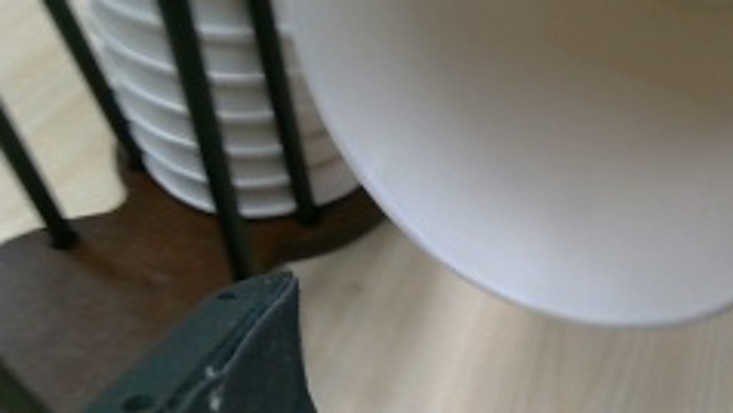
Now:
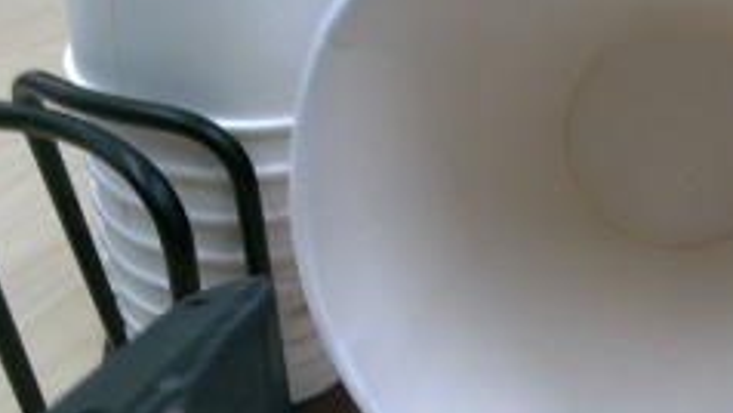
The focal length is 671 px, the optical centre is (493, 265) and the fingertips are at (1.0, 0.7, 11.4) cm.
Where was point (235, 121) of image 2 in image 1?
out of view
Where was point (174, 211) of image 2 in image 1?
out of view
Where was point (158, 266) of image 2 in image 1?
[159, 47]
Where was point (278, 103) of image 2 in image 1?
out of view
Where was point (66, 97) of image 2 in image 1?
out of view
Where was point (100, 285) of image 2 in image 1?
[96, 81]
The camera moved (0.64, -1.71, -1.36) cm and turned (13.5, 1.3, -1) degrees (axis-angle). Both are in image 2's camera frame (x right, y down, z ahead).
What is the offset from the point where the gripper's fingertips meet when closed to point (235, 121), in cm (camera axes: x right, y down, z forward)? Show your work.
Match in image 1: out of view, so can't triangulate
Depth by eye ~ 16.6 cm
Right of the camera = (x - centre x) * depth / focal length = (235 - 493) * 16.6 / 671 = -6.4 cm
Down from the camera = (y - centre y) * depth / focal length = (121 - 265) * 16.6 / 671 = -3.6 cm
From the fingertips = (right, down, depth) - fingertips = (-6.4, -3.6, 16.6) - (1.0, 0.7, 11.4) = (-7.4, -4.3, 5.2) cm
Is that point where the fingertips would close? no
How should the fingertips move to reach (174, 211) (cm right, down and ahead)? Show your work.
Match in image 1: out of view, so can't triangulate
Depth by eye ~ 14.3 cm
Right of the camera = (x - centre x) * depth / focal length = (174 - 493) * 14.3 / 671 = -6.8 cm
Down from the camera = (y - centre y) * depth / focal length = (211 - 265) * 14.3 / 671 = -1.2 cm
From the fingertips = (right, down, depth) - fingertips = (-6.8, -1.2, 14.3) - (1.0, 0.7, 11.4) = (-7.8, -1.9, 2.9) cm
Is that point where the fingertips would close? no
